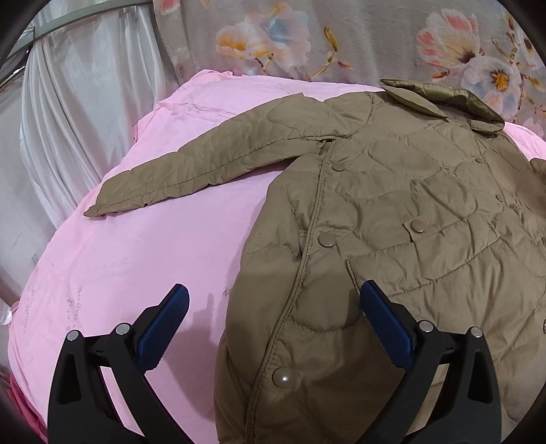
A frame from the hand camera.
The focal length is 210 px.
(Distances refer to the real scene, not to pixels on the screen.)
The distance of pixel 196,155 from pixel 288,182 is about 7.2 inches.
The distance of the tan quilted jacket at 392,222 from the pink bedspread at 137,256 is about 9.7 inches.
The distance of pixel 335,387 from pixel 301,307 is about 2.0 inches.
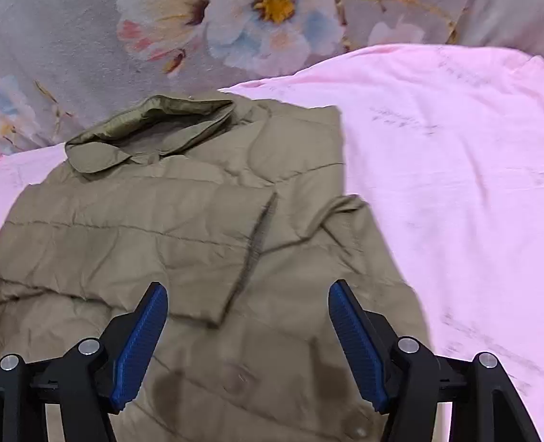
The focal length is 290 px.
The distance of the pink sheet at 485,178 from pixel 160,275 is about 12.8 inches.
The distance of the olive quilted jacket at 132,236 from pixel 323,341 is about 7.8 inches.
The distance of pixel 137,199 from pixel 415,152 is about 11.9 inches.
